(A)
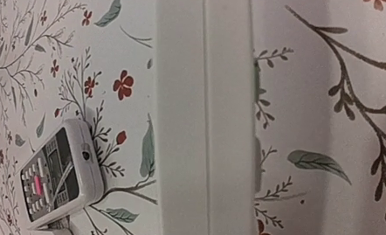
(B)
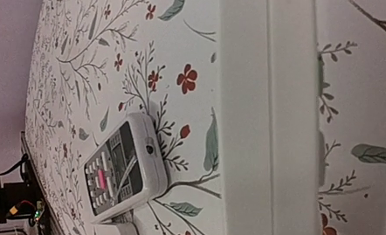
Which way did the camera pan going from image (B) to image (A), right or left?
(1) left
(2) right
(2)
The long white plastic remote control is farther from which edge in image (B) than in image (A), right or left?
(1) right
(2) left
(2)
